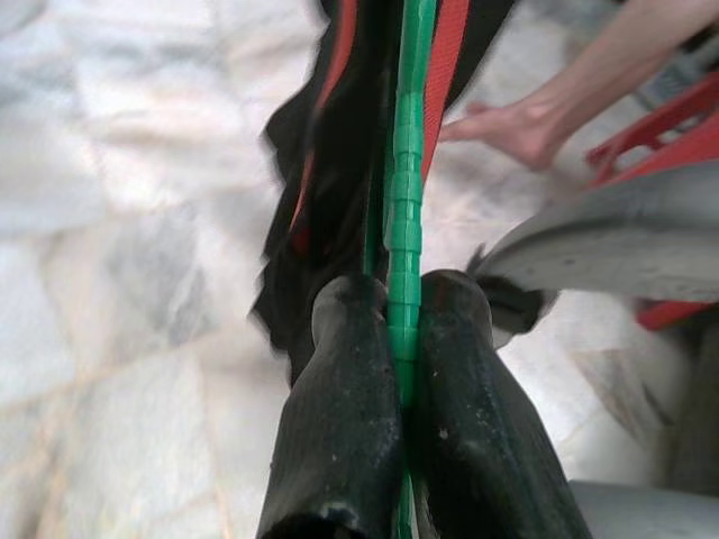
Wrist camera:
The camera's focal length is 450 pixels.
From the camera's point of view, which is nearer: the surface at (504,284) or the surface at (10,72)? Reply in plain English. Answer: The surface at (504,284) is nearer the lens.
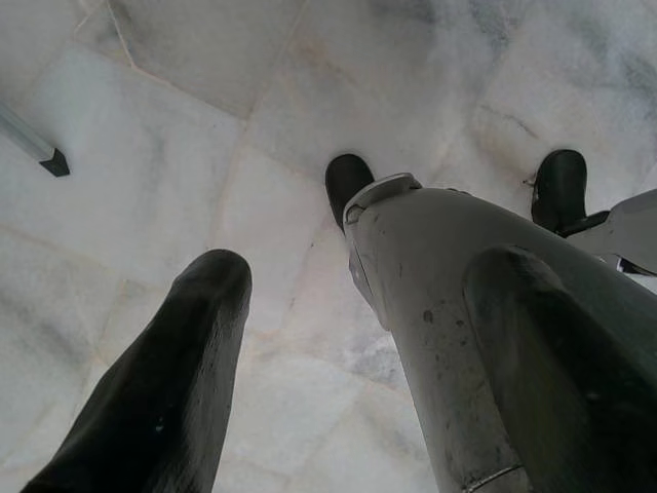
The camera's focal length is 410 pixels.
From the camera's point of view, which is nearer: the surface at (80,323) or the surface at (489,476)? Reply in plain English. Answer: The surface at (489,476) is nearer the lens.
